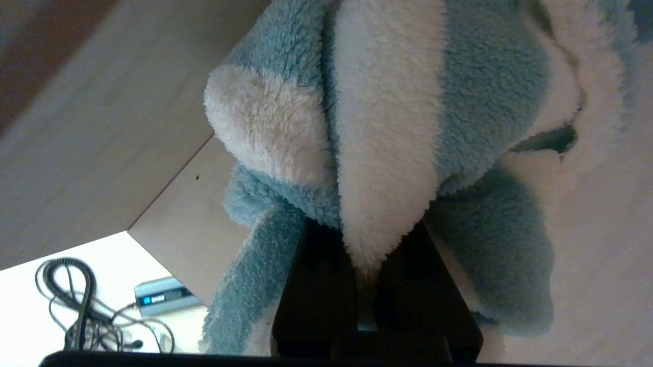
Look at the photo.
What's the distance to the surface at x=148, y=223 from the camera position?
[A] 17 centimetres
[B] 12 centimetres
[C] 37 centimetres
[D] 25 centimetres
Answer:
D
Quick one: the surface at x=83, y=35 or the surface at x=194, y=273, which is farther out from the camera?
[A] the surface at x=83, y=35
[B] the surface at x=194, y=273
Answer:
B
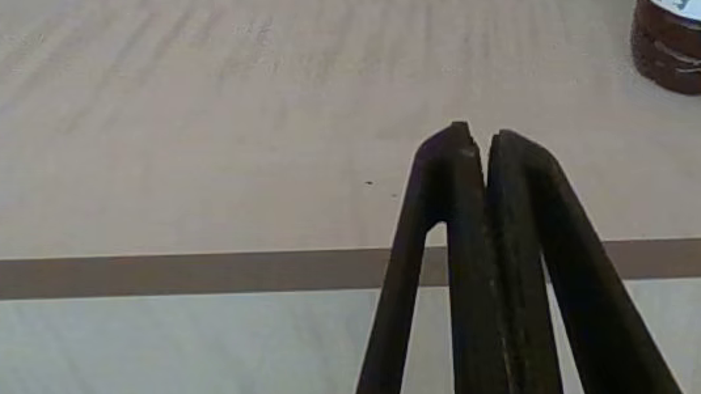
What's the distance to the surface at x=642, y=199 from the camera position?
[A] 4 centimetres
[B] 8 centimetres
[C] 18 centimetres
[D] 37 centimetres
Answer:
D
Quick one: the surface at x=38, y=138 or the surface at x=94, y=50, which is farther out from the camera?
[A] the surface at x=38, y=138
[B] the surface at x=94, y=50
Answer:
B
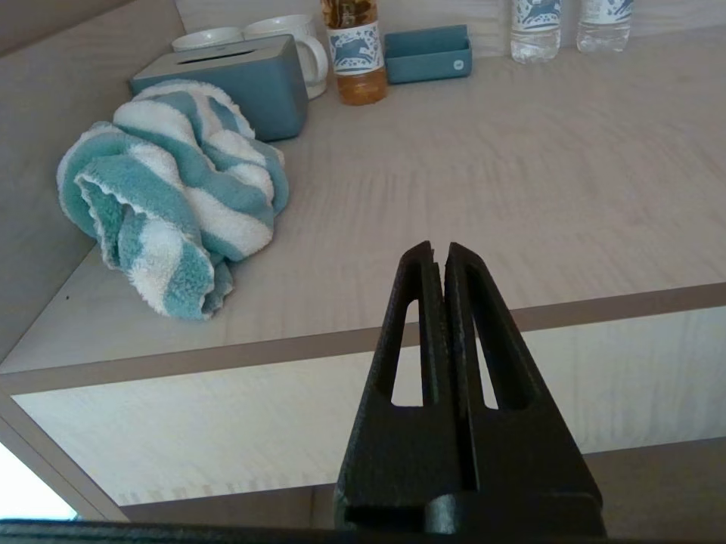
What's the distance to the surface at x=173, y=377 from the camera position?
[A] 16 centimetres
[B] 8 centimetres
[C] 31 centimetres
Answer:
C
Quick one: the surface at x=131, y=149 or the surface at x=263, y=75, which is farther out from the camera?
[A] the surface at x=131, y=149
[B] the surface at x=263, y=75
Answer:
B
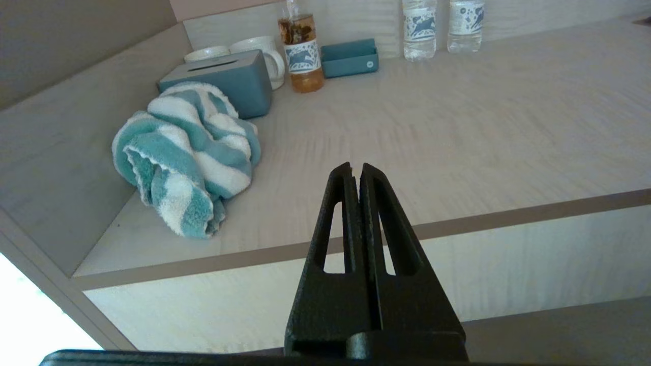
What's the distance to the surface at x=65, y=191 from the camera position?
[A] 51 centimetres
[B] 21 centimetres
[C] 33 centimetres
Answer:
C
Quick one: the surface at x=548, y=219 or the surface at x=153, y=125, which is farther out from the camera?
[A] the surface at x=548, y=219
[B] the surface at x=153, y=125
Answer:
B
